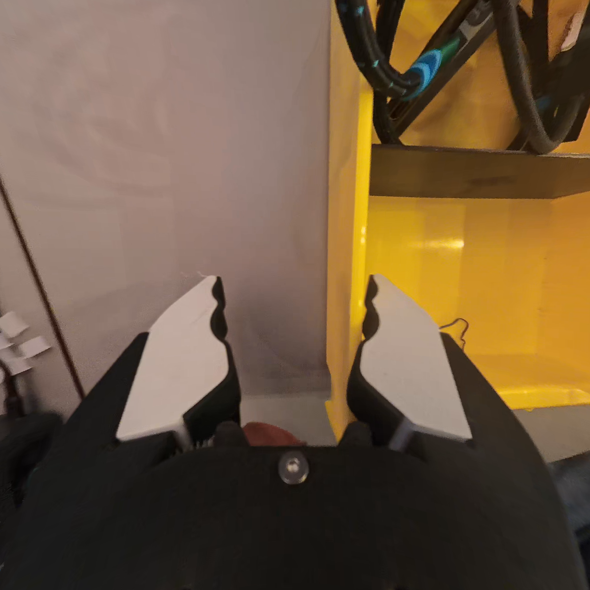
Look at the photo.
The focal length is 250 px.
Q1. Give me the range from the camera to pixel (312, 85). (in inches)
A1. 6.9 in

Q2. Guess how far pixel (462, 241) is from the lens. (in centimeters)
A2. 19.9 cm

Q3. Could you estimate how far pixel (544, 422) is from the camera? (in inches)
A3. 9.0 in

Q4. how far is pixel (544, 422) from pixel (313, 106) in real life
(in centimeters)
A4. 33.8 cm

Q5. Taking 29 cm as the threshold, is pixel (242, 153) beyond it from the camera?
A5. Nope

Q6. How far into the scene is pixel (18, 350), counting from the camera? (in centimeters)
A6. 18.8 cm

